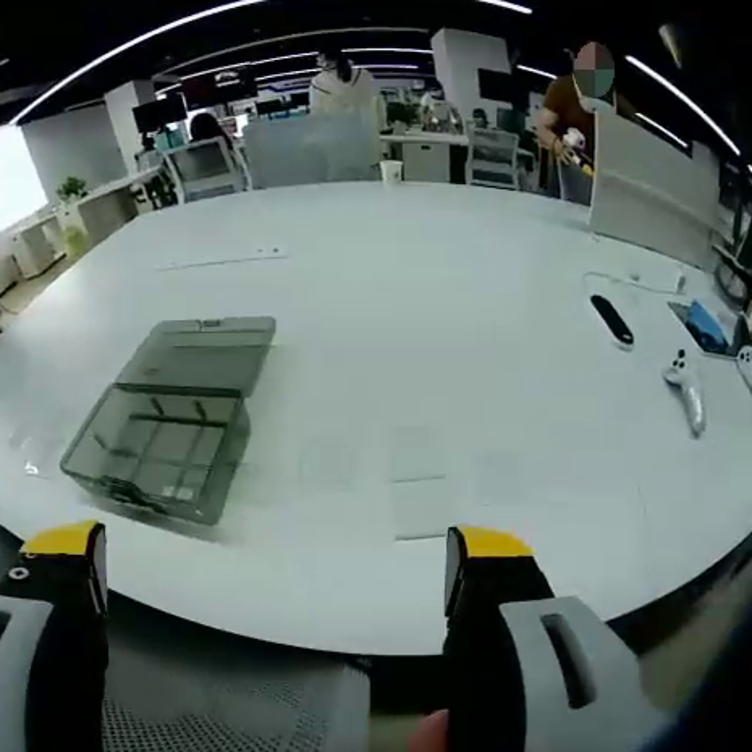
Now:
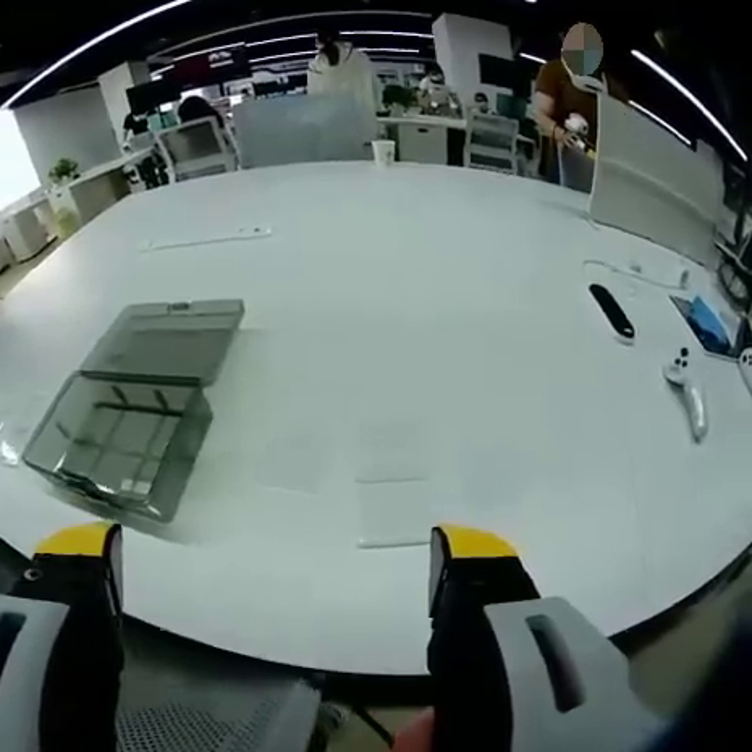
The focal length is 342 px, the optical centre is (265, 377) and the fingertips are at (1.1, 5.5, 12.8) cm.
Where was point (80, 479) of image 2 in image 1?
[126, 486]
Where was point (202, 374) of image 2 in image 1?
[242, 386]
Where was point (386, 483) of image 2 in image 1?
[414, 483]
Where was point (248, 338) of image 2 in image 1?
[280, 353]
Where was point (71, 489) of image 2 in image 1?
[113, 496]
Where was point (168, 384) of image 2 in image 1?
[207, 395]
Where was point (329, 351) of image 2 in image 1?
[355, 364]
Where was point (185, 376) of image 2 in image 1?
[224, 387]
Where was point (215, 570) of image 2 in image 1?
[260, 566]
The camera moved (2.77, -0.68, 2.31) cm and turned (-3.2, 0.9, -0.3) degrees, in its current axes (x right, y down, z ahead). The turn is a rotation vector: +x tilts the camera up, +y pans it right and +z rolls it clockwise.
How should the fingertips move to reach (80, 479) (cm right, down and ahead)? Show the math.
In image 1: (126, 486)
Lens distortion: too large to triangulate
Estimated depth ≈ 23.0 cm
Right of the camera ≈ -14.5 cm
Down from the camera ≈ 8.0 cm
Offset = (right, down, depth) − fingertips = (-14.5, 8.0, 23.0) − (1.1, 5.5, 12.8) = (-15.6, 2.5, 10.2) cm
Between the fingers? no
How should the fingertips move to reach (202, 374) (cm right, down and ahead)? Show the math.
In image 1: (242, 386)
Lens distortion: small
Corrected for the turn = (242, 386) rotated by (3.2, -0.9, 0.3) degrees = (237, 367)
Disparity in x = 237 − 202 = 35 px
Pixels from centre = 237 − 265 = -28 px
Depth = (focal length × move right − pixels from centre × move ahead) ÷ disparity = (342 × 2.77 − (-28) × 2.31) ÷ 35 = (947.34 − (-64.68)) ÷ 35 = 1012.02 ÷ 35 = 28.9 cm
Right of the camera = (x − centre x) × depth ÷ focal length = (202 − 265) × 28.9 ÷ 342 = -5.3 cm
Down from the camera = (y − centre y) × depth ÷ focal length = (374 − 377) × 28.9 ÷ 342 = -0.3 cm
Offset = (right, down, depth) − fingertips = (-5.3, -0.3, 28.9) − (1.1, 5.5, 12.8) = (-6.4, -5.8, 16.1) cm
Between the fingers? no
